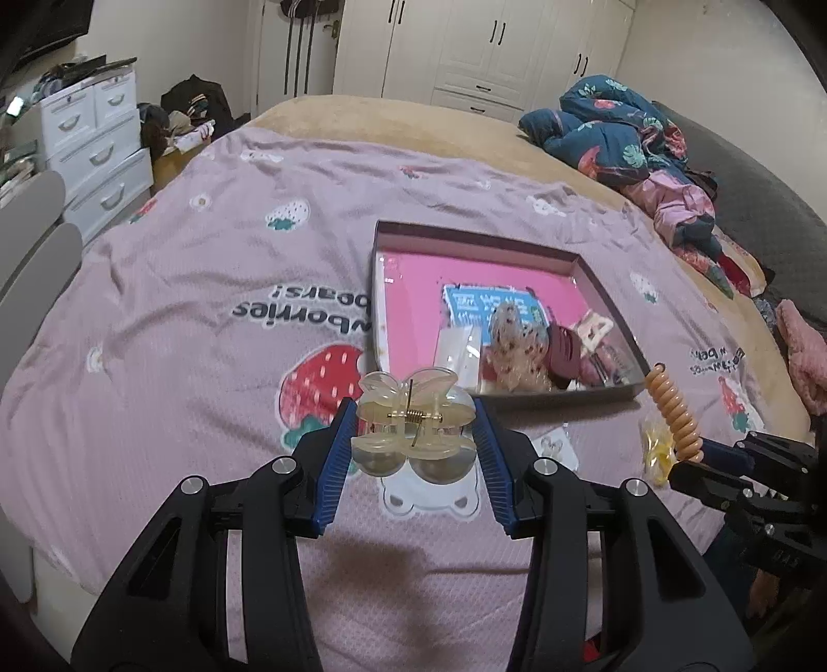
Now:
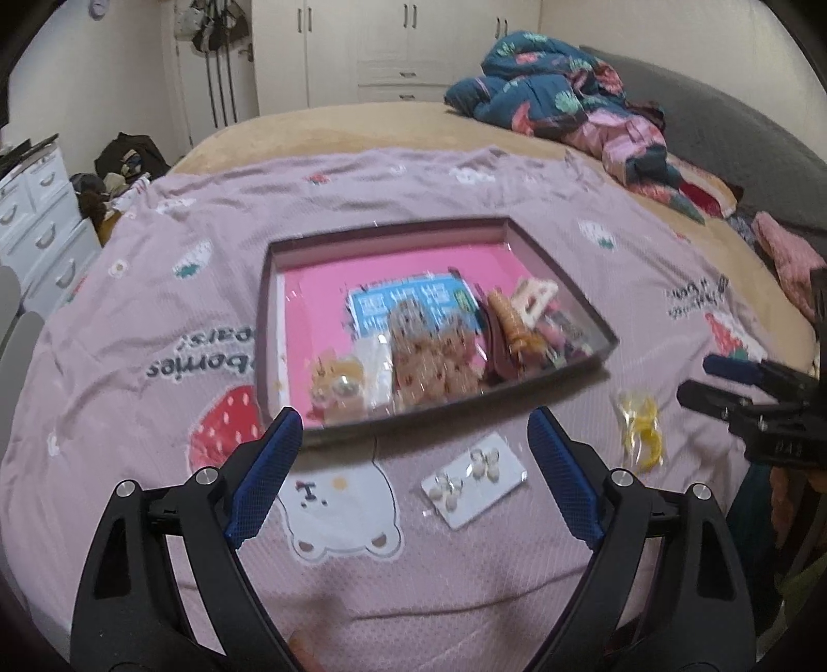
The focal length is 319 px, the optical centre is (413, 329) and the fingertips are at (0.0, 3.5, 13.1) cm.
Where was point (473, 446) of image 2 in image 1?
[544, 434]
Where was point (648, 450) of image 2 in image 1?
[660, 471]
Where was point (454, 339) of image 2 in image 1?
[534, 347]
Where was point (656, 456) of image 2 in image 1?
[665, 477]
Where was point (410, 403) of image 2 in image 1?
[507, 388]
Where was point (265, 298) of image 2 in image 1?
[374, 270]
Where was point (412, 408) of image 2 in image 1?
[508, 393]
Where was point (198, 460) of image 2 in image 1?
[289, 406]
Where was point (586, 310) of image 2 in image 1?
[631, 349]
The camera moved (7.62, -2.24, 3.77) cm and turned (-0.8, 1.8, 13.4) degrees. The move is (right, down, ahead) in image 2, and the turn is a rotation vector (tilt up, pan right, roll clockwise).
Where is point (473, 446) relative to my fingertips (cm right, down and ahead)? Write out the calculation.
Same point in image 1: (544, 434)
Lens distortion: too large to triangulate
Depth: about 20.4 cm
Right of the camera: about 4.1 cm
Down from the camera: about 7.9 cm
Offset = (right, down, depth) - fingertips = (4.1, 7.9, 20.4) - (0.0, 3.5, 13.1) = (4.1, 4.4, 7.3) cm
Between the fingers? no
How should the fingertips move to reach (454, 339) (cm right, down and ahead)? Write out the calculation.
Same point in image 1: (534, 347)
Lens distortion: too large to triangulate
Depth: about 25.6 cm
Right of the camera = (x - centre x) * depth / focal length = (454 - 413) * 25.6 / 319 = 3.3 cm
Down from the camera = (y - centre y) * depth / focal length = (339 - 329) * 25.6 / 319 = 0.8 cm
Offset = (right, down, depth) - fingertips = (3.3, 0.8, 25.6) - (0.0, 3.5, 13.1) = (3.3, -2.7, 12.5) cm
Between the fingers? no
